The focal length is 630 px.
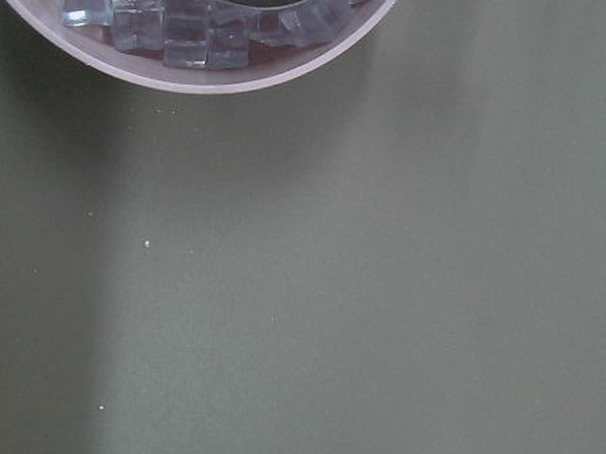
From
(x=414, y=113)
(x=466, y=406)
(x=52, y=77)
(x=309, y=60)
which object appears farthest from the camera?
(x=466, y=406)

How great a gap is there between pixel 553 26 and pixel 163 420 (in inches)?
12.57

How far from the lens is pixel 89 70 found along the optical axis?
1.099 ft

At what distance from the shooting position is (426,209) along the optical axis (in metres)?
0.368

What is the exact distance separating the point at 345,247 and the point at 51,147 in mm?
173

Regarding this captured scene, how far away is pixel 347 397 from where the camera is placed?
1.239 ft

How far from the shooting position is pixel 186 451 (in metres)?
0.370

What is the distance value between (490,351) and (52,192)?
270 mm

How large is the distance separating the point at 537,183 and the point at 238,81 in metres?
0.203

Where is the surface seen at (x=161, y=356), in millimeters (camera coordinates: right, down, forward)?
(-81, 74, 360)

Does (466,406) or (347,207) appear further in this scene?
(466,406)

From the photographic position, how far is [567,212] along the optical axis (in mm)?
379

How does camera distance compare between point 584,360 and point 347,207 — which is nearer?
point 347,207

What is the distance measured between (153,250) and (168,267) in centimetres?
1.3

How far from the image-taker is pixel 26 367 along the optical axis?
13.85 inches

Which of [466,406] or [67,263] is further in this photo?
[466,406]

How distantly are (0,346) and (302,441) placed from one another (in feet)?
0.593

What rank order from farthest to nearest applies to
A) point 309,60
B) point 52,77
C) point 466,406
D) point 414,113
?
point 466,406
point 414,113
point 52,77
point 309,60

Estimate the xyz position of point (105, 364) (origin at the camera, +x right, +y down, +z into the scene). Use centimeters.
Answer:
(-11.2, 7.8, 35.7)

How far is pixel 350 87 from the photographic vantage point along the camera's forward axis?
13.93 inches

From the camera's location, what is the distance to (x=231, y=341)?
1.196ft

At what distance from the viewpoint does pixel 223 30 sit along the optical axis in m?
0.293

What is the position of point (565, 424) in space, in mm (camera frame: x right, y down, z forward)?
(162, 122, 397)
